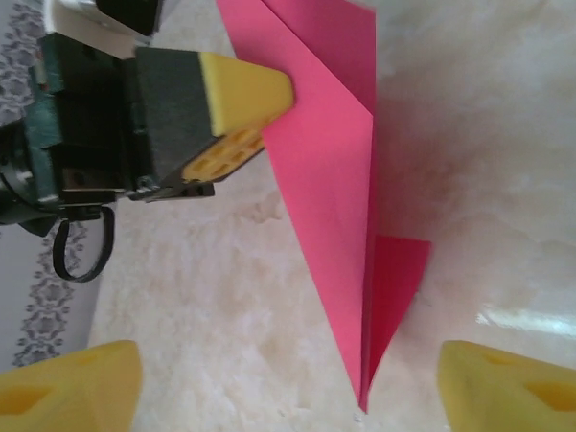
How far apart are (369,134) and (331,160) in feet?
0.058

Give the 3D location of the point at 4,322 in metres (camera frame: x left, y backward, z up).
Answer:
(0.462, -0.607, -0.173)

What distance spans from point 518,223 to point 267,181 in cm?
20.7

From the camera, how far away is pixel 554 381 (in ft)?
0.228

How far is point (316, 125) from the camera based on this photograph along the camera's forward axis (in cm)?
14.9

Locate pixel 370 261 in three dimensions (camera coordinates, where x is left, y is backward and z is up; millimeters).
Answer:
(-33, -150, -18)

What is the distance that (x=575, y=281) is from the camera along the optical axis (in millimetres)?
150

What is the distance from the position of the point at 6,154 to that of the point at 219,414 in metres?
0.250

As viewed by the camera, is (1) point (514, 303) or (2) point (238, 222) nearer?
(1) point (514, 303)

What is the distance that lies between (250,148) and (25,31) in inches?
27.89

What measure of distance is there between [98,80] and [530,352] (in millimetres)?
208

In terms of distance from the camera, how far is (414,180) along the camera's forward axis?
0.219m

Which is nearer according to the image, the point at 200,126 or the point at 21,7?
the point at 200,126

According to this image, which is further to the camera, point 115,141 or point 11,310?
point 11,310

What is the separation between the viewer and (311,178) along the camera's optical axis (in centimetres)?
15.3

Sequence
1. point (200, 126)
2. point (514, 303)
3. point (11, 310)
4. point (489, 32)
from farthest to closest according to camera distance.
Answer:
point (11, 310)
point (489, 32)
point (514, 303)
point (200, 126)

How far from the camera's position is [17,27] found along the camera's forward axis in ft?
2.096

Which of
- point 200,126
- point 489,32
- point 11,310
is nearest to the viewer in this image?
point 200,126

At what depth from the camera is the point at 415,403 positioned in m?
0.189

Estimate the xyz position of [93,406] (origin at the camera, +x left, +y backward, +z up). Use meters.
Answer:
(0.038, -0.073, -0.037)

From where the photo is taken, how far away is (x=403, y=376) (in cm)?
19.8

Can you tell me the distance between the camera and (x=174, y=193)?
0.182 meters

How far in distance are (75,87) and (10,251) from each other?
0.628m
